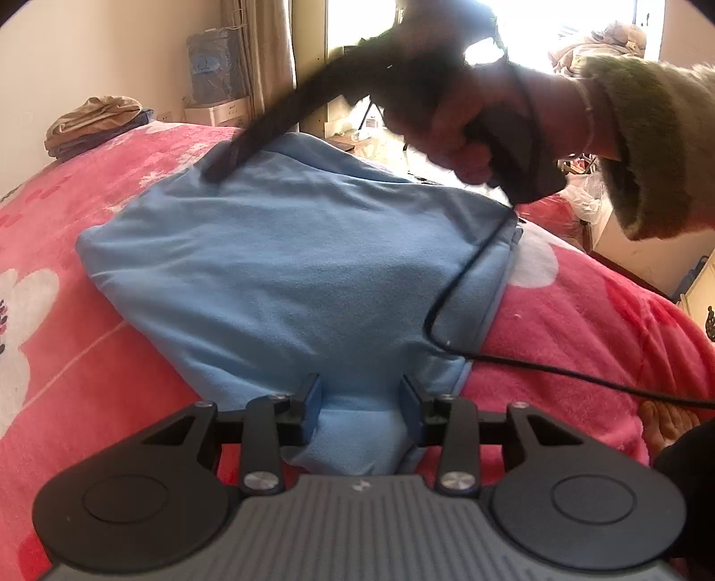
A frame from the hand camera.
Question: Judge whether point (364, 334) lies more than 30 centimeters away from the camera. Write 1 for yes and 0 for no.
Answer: 0

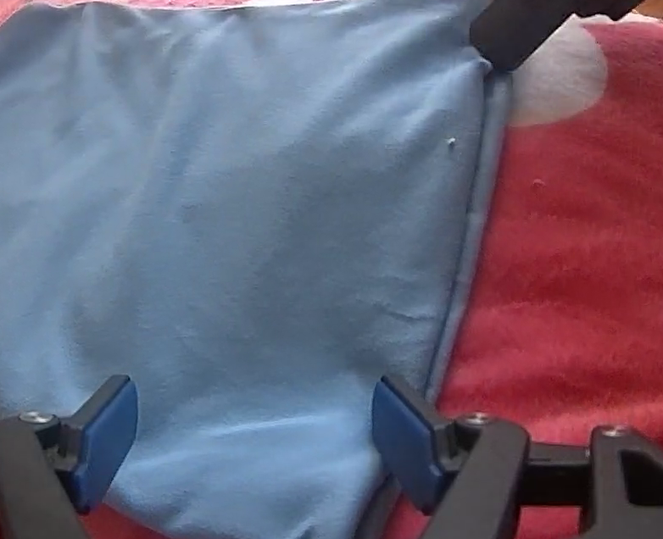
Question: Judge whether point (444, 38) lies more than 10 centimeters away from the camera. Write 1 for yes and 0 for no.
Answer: 1

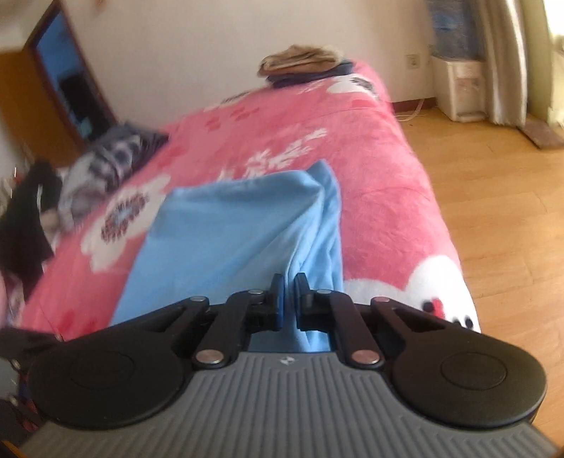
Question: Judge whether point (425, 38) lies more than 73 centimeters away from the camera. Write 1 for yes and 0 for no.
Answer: 1

